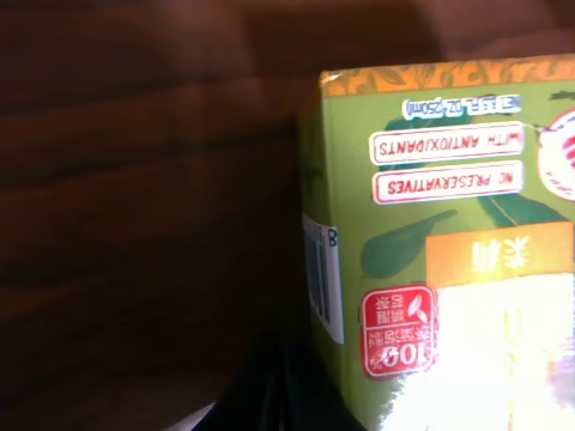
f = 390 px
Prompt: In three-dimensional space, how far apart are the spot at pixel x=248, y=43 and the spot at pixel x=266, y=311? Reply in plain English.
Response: The 3D distance between the spot at pixel x=248, y=43 and the spot at pixel x=266, y=311 comes to 6.4 cm.

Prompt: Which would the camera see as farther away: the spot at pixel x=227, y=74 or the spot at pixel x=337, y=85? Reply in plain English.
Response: Of the spot at pixel x=227, y=74 and the spot at pixel x=337, y=85, the one with the larger depth is the spot at pixel x=227, y=74.

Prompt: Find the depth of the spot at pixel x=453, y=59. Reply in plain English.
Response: The depth of the spot at pixel x=453, y=59 is 11.6 cm.

